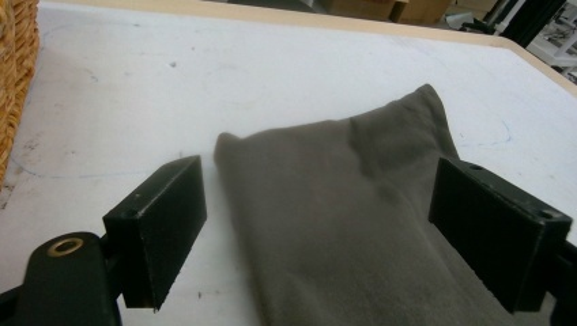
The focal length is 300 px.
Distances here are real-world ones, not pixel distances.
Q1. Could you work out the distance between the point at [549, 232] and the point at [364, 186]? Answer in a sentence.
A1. The Euclidean distance from the point at [549, 232] to the point at [364, 186] measures 138 millimetres.

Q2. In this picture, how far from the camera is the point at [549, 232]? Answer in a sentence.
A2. As far as I can tell, the point at [549, 232] is 61 millimetres from the camera.

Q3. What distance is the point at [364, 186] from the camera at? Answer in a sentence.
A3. The estimated depth of the point at [364, 186] from the camera is 200 millimetres.

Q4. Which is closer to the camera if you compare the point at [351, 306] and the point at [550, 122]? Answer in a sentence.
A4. Of the point at [351, 306] and the point at [550, 122], the shallower in depth is the point at [351, 306].

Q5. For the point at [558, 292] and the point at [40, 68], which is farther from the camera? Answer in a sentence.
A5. Depth comparison of the point at [558, 292] and the point at [40, 68]: the farther is the point at [40, 68].

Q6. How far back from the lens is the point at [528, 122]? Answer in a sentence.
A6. As far as I can tell, the point at [528, 122] is 322 millimetres from the camera.

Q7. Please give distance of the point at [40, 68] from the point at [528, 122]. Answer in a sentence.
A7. A straight line from the point at [40, 68] to the point at [528, 122] would be 455 millimetres long.

